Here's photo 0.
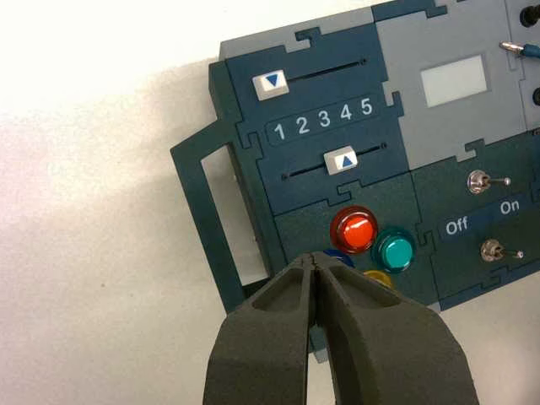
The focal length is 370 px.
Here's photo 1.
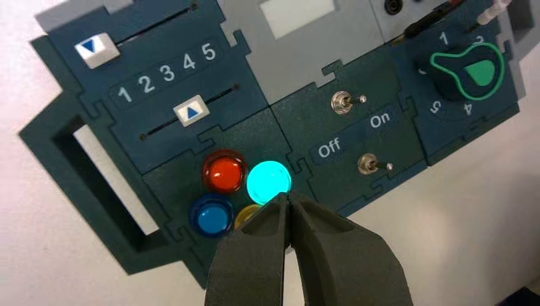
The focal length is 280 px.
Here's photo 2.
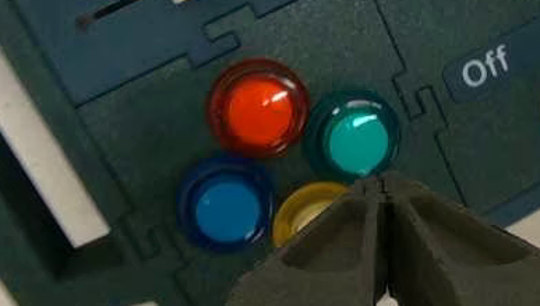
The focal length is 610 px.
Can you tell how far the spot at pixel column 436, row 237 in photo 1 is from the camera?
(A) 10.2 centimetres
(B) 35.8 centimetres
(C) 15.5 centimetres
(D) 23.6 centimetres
(B) 35.8 centimetres

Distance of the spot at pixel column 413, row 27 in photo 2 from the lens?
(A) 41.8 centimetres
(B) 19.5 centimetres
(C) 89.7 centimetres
(B) 19.5 centimetres

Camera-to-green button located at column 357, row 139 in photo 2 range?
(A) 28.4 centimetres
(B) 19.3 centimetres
(B) 19.3 centimetres

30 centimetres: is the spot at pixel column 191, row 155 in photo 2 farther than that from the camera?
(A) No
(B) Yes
(A) No

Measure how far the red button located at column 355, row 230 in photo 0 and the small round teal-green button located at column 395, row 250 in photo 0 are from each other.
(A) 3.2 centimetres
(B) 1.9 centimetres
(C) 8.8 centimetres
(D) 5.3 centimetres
(A) 3.2 centimetres

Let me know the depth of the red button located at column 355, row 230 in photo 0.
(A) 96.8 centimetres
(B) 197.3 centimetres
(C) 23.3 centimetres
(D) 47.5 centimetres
(C) 23.3 centimetres

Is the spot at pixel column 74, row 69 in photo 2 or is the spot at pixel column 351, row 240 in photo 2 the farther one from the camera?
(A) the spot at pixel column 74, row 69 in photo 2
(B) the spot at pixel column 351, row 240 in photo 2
(A) the spot at pixel column 74, row 69 in photo 2

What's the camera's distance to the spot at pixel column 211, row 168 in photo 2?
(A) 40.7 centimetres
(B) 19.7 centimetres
(B) 19.7 centimetres

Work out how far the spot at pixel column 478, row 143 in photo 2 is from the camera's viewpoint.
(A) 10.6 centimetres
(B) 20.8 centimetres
(B) 20.8 centimetres

